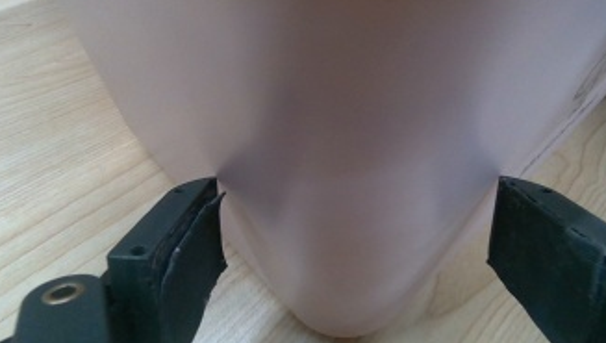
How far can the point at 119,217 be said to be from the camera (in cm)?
16.8

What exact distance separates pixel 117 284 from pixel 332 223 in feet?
0.12

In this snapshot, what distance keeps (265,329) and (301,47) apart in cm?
11.5

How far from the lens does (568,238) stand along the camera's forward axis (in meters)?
0.07

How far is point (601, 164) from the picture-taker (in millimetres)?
175

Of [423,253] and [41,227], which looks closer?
[423,253]

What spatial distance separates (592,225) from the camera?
69 mm

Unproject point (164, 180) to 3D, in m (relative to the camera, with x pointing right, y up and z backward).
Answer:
(-0.061, -0.004, -0.179)

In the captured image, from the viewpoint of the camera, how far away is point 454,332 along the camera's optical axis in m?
0.13

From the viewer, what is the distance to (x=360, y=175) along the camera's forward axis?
6.2cm

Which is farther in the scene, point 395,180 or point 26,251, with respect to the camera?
point 26,251

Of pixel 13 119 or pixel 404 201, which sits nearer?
pixel 404 201

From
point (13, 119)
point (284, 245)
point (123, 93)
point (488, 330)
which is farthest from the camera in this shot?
point (13, 119)

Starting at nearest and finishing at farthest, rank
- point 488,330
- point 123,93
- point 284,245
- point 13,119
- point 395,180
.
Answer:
point 395,180
point 284,245
point 488,330
point 123,93
point 13,119

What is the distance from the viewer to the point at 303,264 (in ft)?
0.29

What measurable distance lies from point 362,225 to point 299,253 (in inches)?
0.75

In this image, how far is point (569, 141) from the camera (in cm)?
18.3

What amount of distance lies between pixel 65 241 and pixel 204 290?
0.11 meters

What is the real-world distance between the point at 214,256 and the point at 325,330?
5.6cm

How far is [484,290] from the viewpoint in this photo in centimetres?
14.1

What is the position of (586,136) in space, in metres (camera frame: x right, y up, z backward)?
(0.134, 0.017, -0.186)

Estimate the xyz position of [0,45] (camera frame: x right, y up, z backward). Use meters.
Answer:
(-0.180, 0.075, -0.244)
